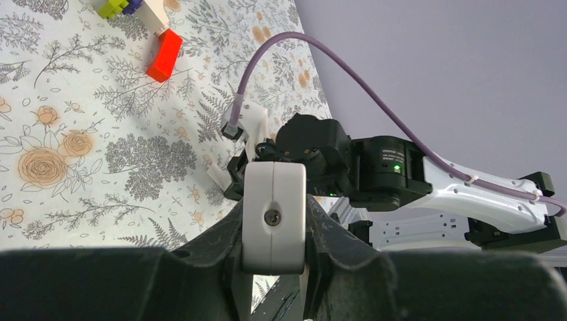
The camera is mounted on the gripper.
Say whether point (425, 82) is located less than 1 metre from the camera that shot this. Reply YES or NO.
YES.
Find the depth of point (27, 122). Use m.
About 0.286 metres.
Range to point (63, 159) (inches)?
About 12.0 inches.
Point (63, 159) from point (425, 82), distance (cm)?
About 79.0 centimetres.
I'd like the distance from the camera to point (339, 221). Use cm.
About 79.8 centimetres.
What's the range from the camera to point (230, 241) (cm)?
About 8.6 centimetres.
